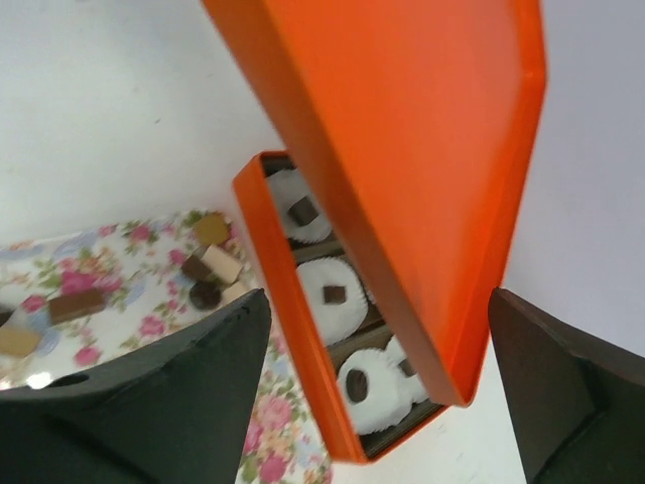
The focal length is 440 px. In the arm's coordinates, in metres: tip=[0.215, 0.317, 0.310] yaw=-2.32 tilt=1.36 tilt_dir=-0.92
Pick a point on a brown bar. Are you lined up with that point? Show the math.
Brown bar: pixel (70, 307)
Going straight down, the gripper lands at: (158, 380)
Error right in the image: about -0.074 m
Error up in the image: about 0.046 m
Image right, in the arm's axes = (cos(yaw), sin(yaw)) = (cos(-2.32), sin(-2.32)) = (-0.681, -0.732)
Image up, in the arm's axes = (-sin(yaw), cos(yaw)) = (0.732, -0.681)
Move = error right * image right + error up * image up = -0.074 * (-0.681, -0.732) + 0.046 * (0.732, -0.681) = (0.084, 0.023) m
Target = tip + move = (0.215, 0.317) + (0.084, 0.023) = (0.299, 0.340) m
Length of the move = sqrt(0.084^2 + 0.023^2) = 0.087 m
Lined up (within 0.02 m)? 0.087 >= 0.02, so no
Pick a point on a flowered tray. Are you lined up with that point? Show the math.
Flowered tray: pixel (123, 257)
Going straight down, the gripper lands at: (158, 380)
Error right in the image: about -0.047 m
Error up in the image: about 0.097 m
Image right, in the arm's axes = (cos(yaw), sin(yaw)) = (cos(-2.32), sin(-2.32)) = (-0.681, -0.732)
Image up, in the arm's axes = (-sin(yaw), cos(yaw)) = (0.732, -0.681)
Move = error right * image right + error up * image up = -0.047 * (-0.681, -0.732) + 0.097 * (0.732, -0.681) = (0.103, -0.032) m
Target = tip + move = (0.215, 0.317) + (0.103, -0.032) = (0.318, 0.285) m
Length of the move = sqrt(0.103^2 + (-0.032)^2) = 0.108 m
Lined up (within 0.02 m)? 0.108 >= 0.02, so no
